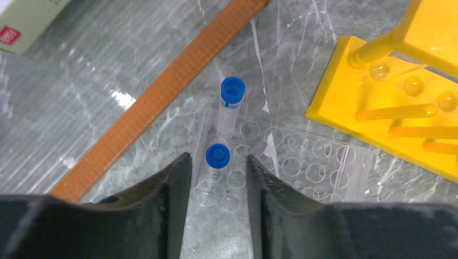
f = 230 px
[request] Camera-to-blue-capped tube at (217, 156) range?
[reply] 12.2 cm.
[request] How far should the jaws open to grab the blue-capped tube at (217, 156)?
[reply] 1.3 cm.
